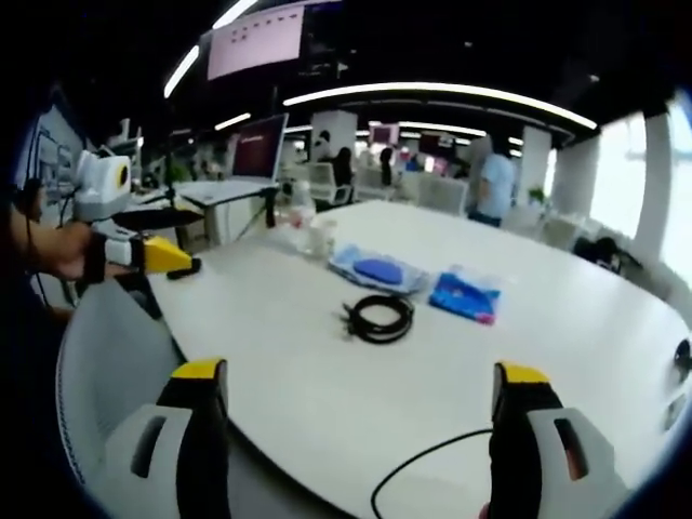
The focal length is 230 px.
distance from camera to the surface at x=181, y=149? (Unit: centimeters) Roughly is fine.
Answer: Around 348 centimeters.
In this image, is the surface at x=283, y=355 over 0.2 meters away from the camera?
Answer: Yes.
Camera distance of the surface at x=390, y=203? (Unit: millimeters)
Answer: Somewhere near 1215 millimeters.
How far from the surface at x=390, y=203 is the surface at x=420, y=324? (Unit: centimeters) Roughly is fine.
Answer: Around 97 centimeters, point to point.
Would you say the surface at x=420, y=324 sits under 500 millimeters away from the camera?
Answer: Yes.
